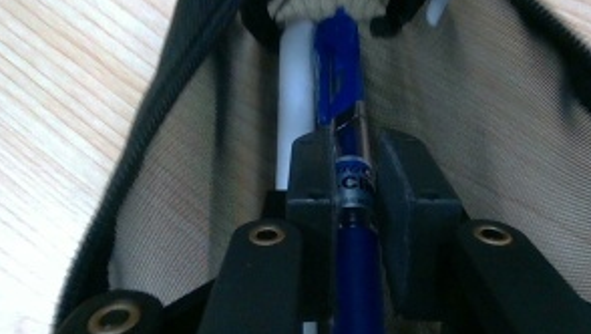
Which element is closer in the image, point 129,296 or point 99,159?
point 129,296

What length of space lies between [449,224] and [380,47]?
10.2 centimetres

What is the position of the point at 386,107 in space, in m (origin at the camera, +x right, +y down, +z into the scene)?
(0.033, -0.021, 0.154)

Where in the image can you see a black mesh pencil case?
[529, 139]

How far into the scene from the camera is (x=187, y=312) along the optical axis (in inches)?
2.65

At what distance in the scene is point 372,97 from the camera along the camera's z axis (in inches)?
6.11

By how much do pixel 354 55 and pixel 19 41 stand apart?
13.0 cm

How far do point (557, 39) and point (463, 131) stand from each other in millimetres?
55

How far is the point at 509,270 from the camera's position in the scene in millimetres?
63

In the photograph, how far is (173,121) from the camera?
15.6cm

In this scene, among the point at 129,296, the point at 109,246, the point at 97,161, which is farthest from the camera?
the point at 97,161

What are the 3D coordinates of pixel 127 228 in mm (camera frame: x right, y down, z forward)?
(-53, 19, 140)

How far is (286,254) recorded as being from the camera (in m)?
0.069

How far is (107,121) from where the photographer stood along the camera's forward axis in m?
0.157

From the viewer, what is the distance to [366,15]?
0.160m

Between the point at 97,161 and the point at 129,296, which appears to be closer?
the point at 129,296

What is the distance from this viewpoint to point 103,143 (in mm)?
155
